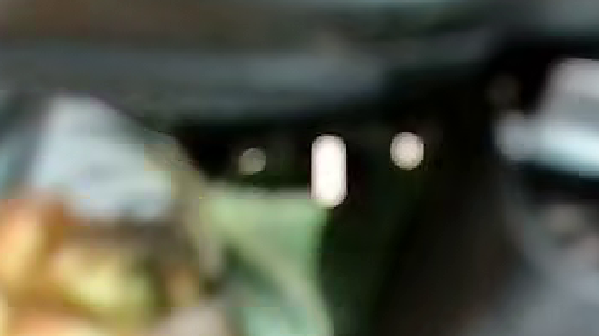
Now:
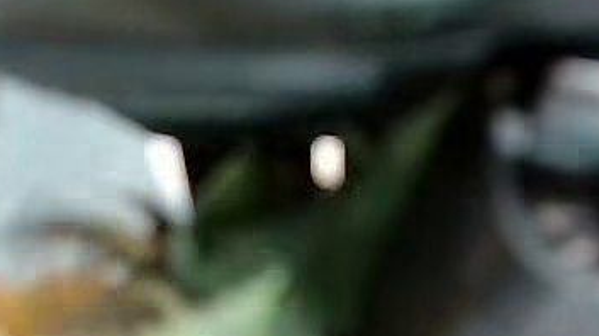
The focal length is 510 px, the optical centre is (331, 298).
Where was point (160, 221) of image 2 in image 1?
moved
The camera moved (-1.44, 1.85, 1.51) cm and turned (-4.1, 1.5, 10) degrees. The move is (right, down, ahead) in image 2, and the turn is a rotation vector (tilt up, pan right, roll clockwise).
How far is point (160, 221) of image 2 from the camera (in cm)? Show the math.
In image 1: it moved, so can't triangulate
Depth: about 8.8 cm
